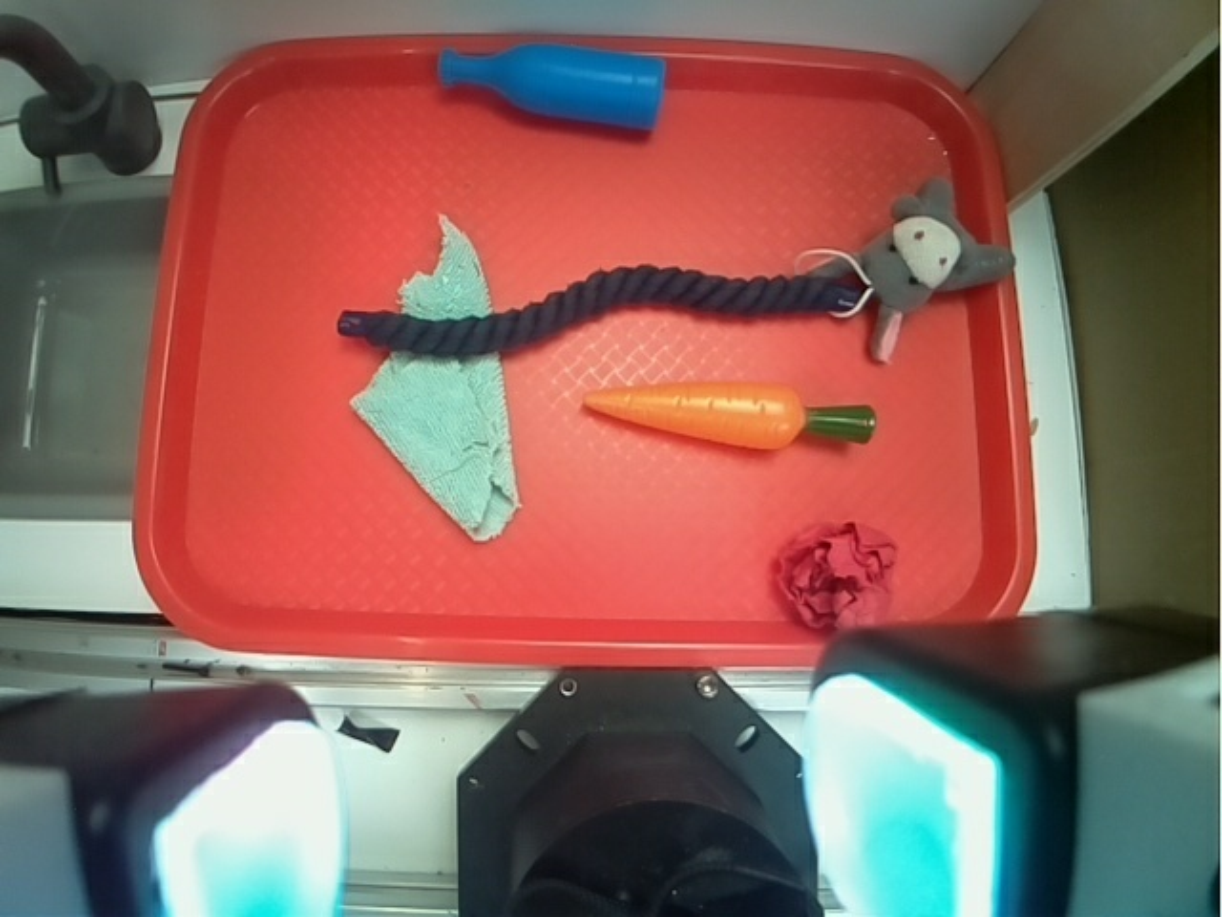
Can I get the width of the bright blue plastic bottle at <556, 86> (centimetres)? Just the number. 3.2
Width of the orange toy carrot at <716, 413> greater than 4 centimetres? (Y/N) N.
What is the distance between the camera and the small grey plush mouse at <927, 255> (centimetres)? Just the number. 26.8
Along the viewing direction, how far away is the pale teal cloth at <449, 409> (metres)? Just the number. 0.287
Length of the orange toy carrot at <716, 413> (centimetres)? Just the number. 13.1
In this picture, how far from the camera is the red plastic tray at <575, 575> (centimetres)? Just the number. 28.6
